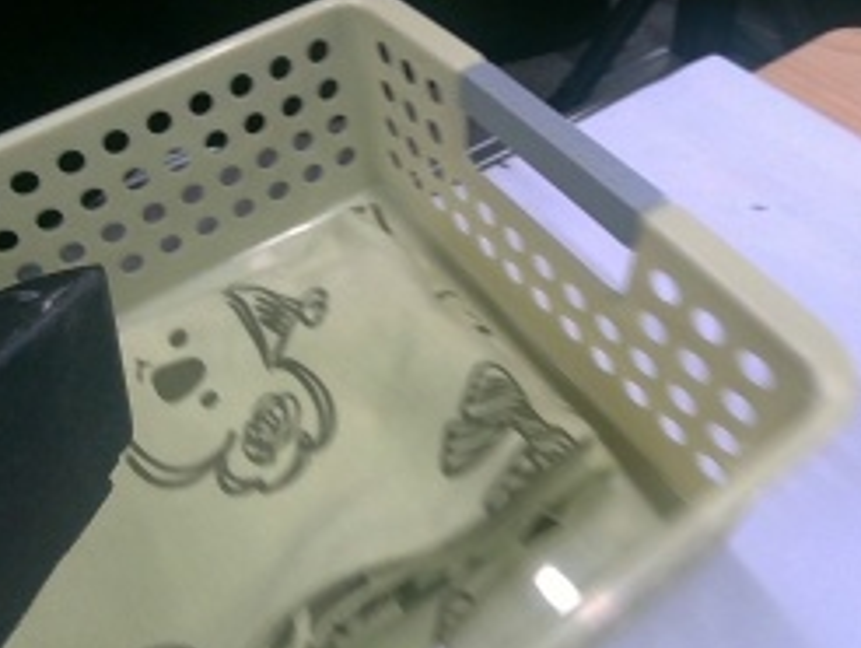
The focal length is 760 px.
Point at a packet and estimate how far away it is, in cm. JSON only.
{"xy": [355, 464], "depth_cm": 20.3}
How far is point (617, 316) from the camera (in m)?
0.21
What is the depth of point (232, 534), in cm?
20.0
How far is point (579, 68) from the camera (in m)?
1.34
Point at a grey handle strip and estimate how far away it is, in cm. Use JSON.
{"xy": [565, 148], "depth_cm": 20.5}
